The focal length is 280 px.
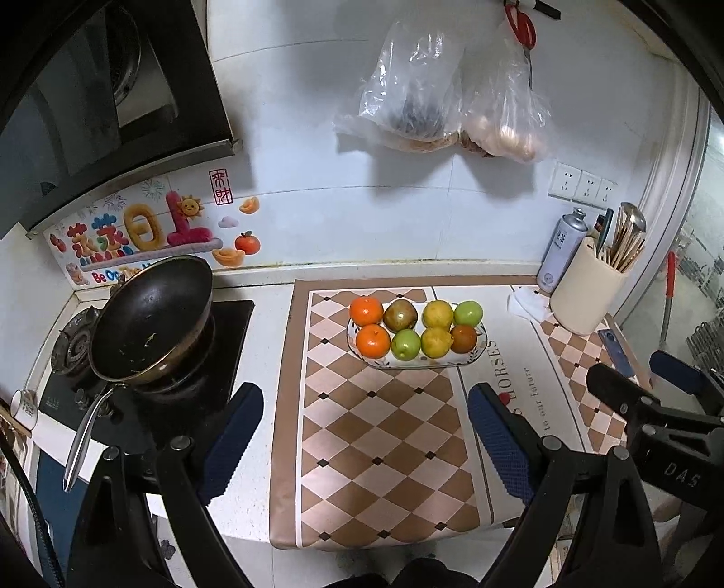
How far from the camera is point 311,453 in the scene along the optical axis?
391 mm

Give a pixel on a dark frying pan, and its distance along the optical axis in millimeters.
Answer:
(152, 315), 491 millimeters

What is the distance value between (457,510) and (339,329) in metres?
0.41

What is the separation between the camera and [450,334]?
48.7cm

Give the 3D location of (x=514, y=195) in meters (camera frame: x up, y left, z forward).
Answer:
(0.257, -0.347, 0.540)

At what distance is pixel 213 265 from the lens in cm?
62.8

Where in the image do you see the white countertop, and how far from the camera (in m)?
(267,326), 0.574 m

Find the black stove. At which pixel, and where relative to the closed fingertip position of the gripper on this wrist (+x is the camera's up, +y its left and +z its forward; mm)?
(226, 330), offset (-19, 303, 428)

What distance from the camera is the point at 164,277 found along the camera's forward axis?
1.647ft

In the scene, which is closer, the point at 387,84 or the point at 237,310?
the point at 387,84

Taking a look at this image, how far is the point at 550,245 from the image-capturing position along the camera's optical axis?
646mm

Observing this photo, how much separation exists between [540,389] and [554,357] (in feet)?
0.34

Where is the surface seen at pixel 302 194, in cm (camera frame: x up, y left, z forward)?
(22.8, 12.7, 52.5)

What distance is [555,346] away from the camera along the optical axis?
532 mm

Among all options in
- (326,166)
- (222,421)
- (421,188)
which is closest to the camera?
(222,421)

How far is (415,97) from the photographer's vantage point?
0.985 ft

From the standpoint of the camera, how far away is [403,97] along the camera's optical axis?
29.6 cm

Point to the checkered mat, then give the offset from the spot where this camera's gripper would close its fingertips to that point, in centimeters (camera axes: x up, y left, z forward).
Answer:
(376, 434), offset (-17.3, -1.9, 28.5)

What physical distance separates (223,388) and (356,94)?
58.7cm

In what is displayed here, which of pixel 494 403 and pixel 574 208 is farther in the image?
pixel 574 208

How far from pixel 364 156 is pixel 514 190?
0.35 meters
